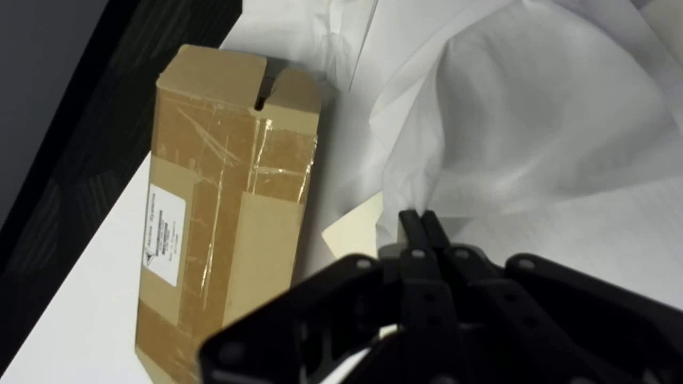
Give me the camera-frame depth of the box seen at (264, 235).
The box seen at (264, 235) is at a depth of 0.272 m.
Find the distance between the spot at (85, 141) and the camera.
The spot at (85, 141) sits 1.729 m from the camera.
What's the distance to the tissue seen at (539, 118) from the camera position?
The z-distance from the camera to the tissue seen at (539, 118) is 0.196 m.
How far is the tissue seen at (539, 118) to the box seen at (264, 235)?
The Euclidean distance from the tissue seen at (539, 118) to the box seen at (264, 235) measures 0.183 m.
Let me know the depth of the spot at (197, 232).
The z-distance from the camera to the spot at (197, 232) is 0.301 m.
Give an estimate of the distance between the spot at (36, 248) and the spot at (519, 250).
The real-world distance between the spot at (36, 248) and the spot at (519, 250) is approximately 2.433 m.
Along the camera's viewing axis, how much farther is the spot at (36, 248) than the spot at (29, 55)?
Depth-wise, the spot at (36, 248) exceeds the spot at (29, 55) by 0.582 m.
